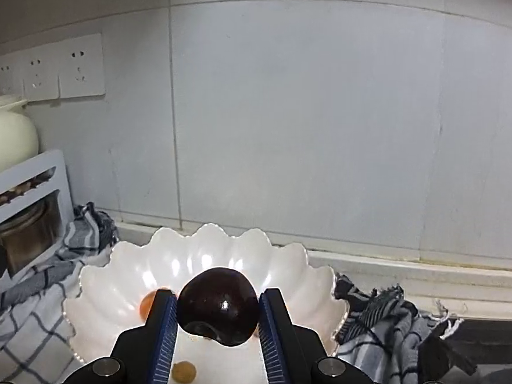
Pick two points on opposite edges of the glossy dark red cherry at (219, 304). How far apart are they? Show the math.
Physical span ≈ 2.6 cm
Endpoints: (208, 339), (232, 269)
Apparent span = sqrt((232 - 208)^2 + (339 - 269)^2) = 74 px
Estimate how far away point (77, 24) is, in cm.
44.8
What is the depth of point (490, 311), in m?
0.365
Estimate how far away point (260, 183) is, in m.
0.457
